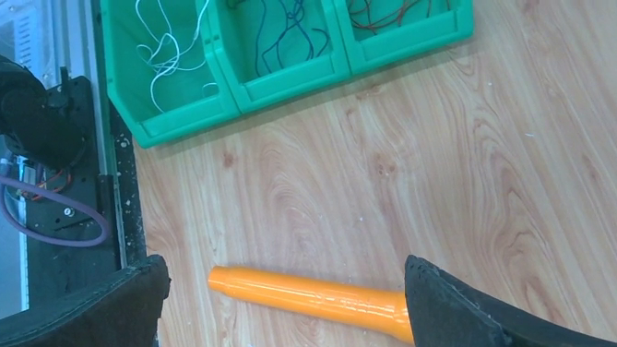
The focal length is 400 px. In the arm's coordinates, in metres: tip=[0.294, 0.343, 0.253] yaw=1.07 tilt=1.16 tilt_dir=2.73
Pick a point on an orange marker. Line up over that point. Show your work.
Orange marker: pixel (368, 308)
Where the gripper would land: (341, 303)
Gap right in the picture ~ 0.023 m
Gap up in the picture ~ -0.005 m
Picture right, in the arm's axes = (cos(yaw), sin(yaw)) = (cos(1.07), sin(1.07)) = (0.480, 0.877)
Picture up, in the arm's axes = (-sin(yaw), cos(yaw)) = (-0.877, 0.480)
Move = gap right * picture right + gap up * picture up = 0.023 * (0.480, 0.877) + (-0.005) * (-0.877, 0.480) = (0.015, 0.018) m
New position = tip + move = (0.294, 0.343) + (0.015, 0.018) = (0.309, 0.361) m
Length of the move = sqrt(0.015**2 + 0.018**2) = 0.023 m
Lined up to begin with (within 0.02 m)? 0.023 >= 0.02, so no
